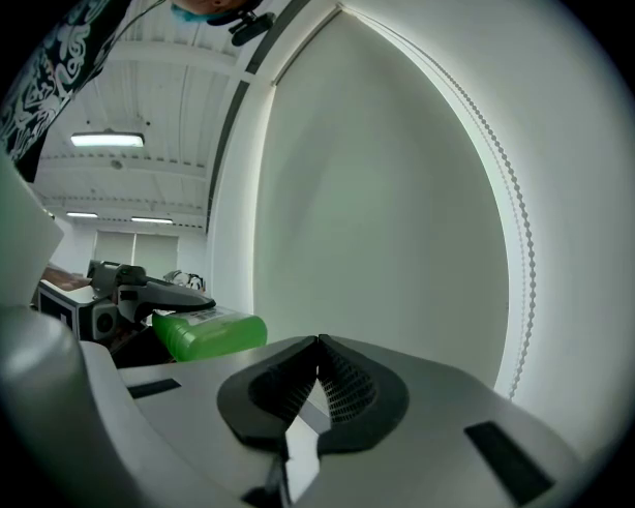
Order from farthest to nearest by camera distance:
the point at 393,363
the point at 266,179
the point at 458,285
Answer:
the point at 266,179 → the point at 458,285 → the point at 393,363

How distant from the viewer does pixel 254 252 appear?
713mm

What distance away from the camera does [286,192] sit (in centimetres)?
44.1

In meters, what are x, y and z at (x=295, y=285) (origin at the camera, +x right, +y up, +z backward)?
(-0.055, -0.076, -0.376)

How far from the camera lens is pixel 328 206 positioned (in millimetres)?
291

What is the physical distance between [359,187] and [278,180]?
370 millimetres

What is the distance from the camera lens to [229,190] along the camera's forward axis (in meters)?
0.685

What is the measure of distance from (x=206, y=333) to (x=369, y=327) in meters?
0.199

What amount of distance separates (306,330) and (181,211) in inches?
199.16

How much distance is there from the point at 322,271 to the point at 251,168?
779 mm

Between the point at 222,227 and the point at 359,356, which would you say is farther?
the point at 222,227

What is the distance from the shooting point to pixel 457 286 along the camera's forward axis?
125 millimetres

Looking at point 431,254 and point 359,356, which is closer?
point 359,356

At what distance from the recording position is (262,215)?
0.646 m

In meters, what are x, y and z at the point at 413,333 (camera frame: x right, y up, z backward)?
(0.114, -0.094, -0.157)

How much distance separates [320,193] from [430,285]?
0.257 meters

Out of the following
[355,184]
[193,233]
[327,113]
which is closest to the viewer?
[355,184]

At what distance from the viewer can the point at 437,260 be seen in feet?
0.471

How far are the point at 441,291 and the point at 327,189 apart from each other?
254 mm

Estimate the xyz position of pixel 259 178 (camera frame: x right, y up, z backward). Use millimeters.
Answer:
(-314, 409, -768)

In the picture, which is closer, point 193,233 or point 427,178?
point 427,178

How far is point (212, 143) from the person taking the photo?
5.804 ft

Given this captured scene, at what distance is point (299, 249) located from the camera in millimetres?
366
